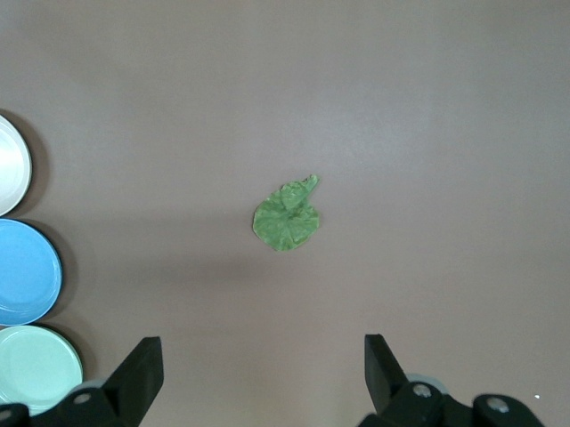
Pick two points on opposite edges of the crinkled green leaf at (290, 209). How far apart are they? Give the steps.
Physical span ≈ 9.8 cm
Edges: (275, 192), (311, 234)
Apparent span = √((311 - 275)² + (234 - 192)²) = 55 px
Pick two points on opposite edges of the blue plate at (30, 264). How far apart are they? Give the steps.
Physical span ≈ 17.9 cm
Edges: (31, 227), (31, 322)
Apparent span = 322 - 227 = 95 px
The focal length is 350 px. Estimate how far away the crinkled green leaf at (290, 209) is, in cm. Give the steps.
Depth = focal length · physical span / apparent span = 350 · 9.8 / 55 = 62.4 cm
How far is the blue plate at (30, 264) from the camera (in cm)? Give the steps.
Depth = focal length · physical span / apparent span = 350 · 17.9 / 95 = 65.9 cm
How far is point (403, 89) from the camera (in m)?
0.585
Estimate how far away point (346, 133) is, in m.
0.598
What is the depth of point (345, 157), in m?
0.603
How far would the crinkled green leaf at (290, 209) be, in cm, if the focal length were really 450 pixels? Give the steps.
Depth = focal length · physical span / apparent span = 450 · 9.8 / 55 = 80.2 cm
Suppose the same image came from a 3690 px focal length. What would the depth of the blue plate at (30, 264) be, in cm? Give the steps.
Depth = focal length · physical span / apparent span = 3690 · 17.9 / 95 = 695.3 cm
